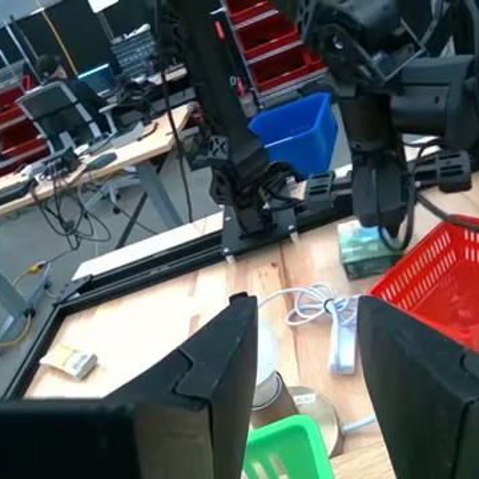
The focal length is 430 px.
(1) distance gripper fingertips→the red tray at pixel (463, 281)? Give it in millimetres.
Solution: around 417 mm
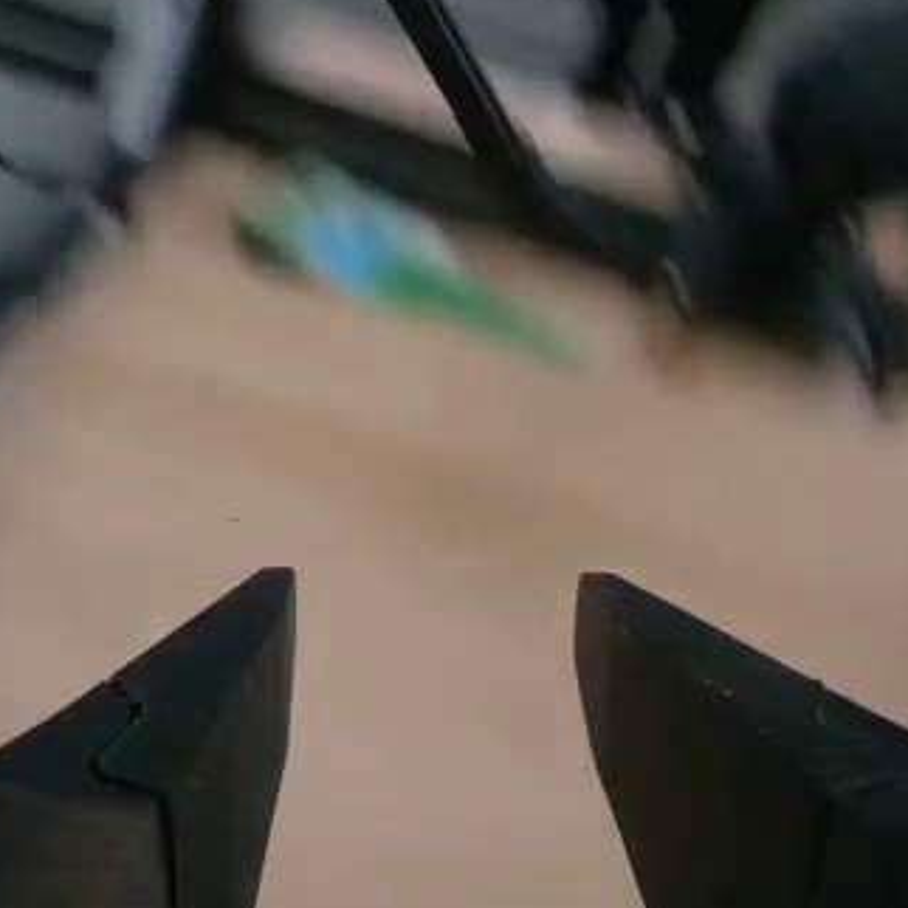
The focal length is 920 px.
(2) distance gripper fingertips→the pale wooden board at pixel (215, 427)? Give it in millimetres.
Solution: around 150 mm
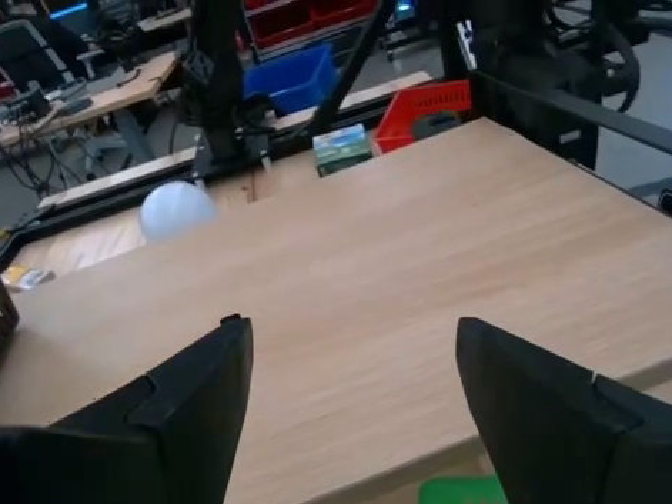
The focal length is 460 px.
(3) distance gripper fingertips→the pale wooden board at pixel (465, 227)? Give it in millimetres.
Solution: around 120 mm
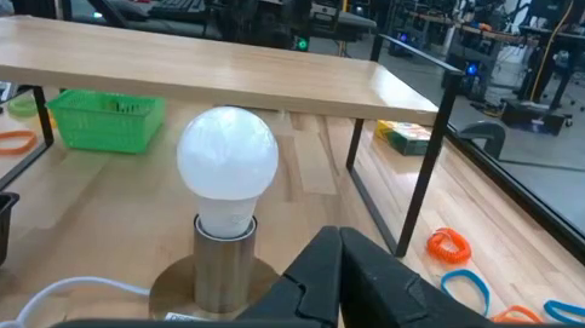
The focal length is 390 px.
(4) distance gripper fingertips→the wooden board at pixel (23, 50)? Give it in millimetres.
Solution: around 320 mm
